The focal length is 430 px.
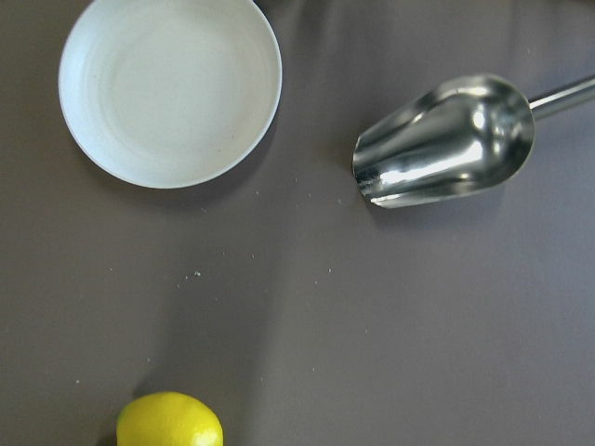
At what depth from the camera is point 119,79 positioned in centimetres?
41.0

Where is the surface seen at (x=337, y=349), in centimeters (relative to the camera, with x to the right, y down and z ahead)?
(3.5, 11.3, 37.8)

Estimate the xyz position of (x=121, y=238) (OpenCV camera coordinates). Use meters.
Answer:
(-0.162, 0.015, 0.394)

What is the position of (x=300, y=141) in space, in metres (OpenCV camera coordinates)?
(0.002, -0.074, 0.399)

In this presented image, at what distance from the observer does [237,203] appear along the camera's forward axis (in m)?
0.40

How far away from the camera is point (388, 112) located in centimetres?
39.9

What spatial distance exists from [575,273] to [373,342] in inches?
7.46

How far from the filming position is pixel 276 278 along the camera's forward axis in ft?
1.27

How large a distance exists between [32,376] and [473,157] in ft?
1.42

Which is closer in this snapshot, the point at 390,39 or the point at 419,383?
the point at 419,383

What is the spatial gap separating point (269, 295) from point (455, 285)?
16.5cm

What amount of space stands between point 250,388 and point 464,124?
0.968ft

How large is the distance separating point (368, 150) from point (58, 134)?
29.2cm

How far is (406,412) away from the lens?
1.220ft

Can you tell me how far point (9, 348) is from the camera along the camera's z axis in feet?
1.26

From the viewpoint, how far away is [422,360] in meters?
0.38

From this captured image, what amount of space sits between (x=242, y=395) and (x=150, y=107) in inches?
10.93

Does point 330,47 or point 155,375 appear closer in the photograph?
point 155,375

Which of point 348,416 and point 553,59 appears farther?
point 553,59

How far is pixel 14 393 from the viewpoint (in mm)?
381

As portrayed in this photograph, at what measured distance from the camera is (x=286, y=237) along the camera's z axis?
39.0 centimetres
